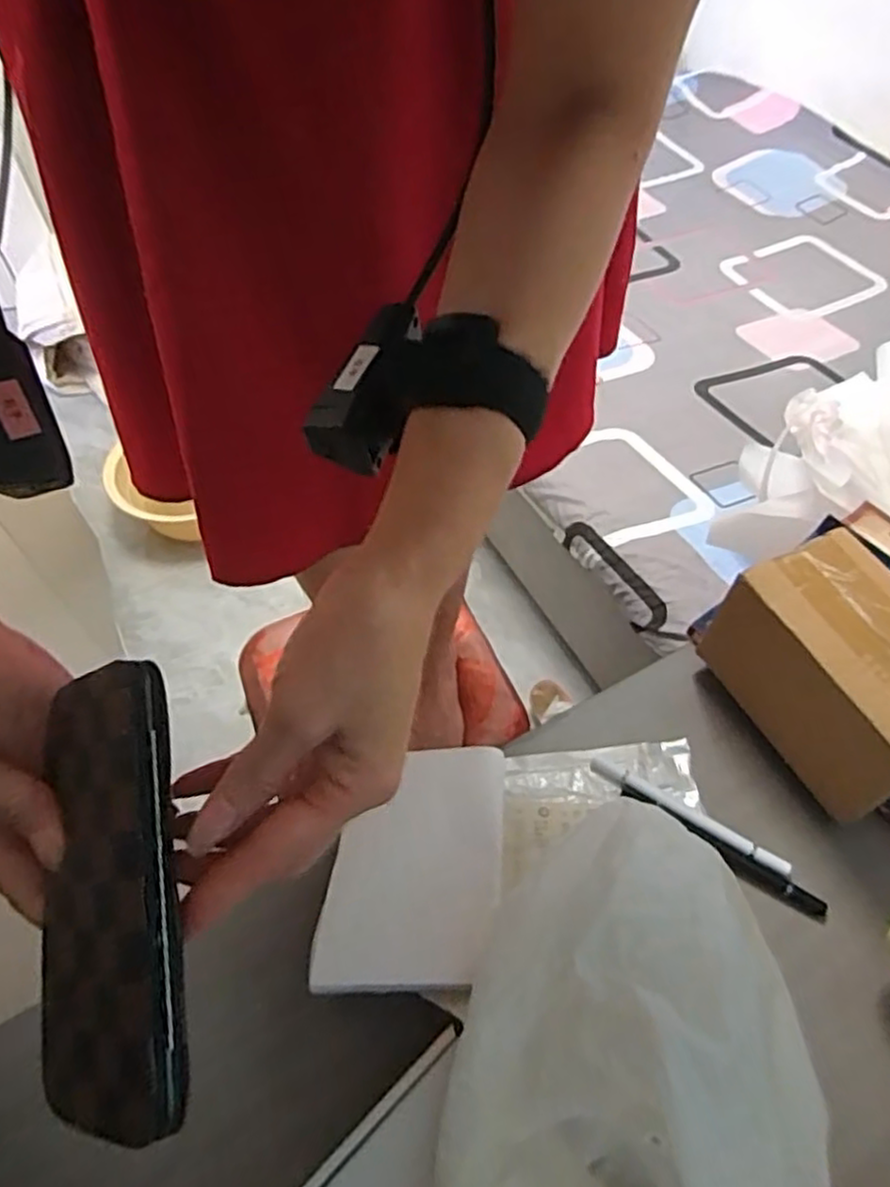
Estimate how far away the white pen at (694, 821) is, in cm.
47.0
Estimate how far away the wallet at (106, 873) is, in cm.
25.1
